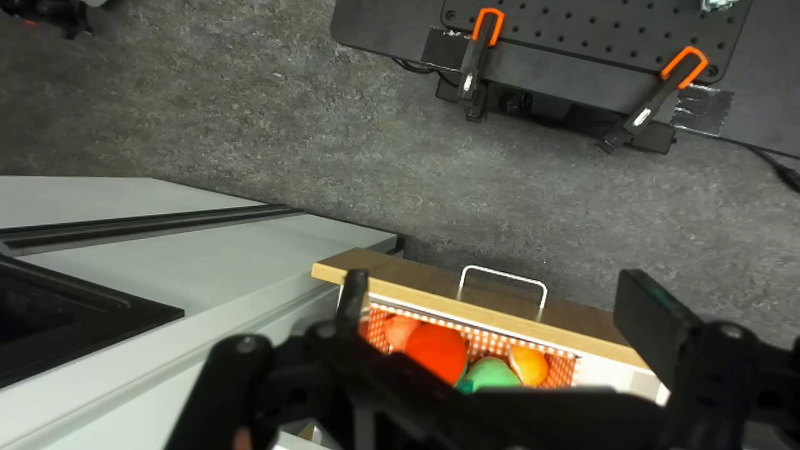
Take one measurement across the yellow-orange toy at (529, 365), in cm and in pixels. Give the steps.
Real size ≈ 4.8 cm
Opposite edges: (510, 365), (549, 365)
Size in the image = 549 - 510 = 39 px
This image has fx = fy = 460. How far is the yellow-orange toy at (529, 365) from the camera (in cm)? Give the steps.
Depth = focal length × real size / size in the image = 460 × 4.8 / 39 = 56.6 cm
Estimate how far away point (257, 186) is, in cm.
154.9
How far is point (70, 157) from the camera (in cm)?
173.6
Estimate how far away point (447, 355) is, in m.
0.55
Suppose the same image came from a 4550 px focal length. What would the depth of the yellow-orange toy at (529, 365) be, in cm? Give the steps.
Depth = focal length × real size / size in the image = 4550 × 4.8 / 39 = 560.0 cm
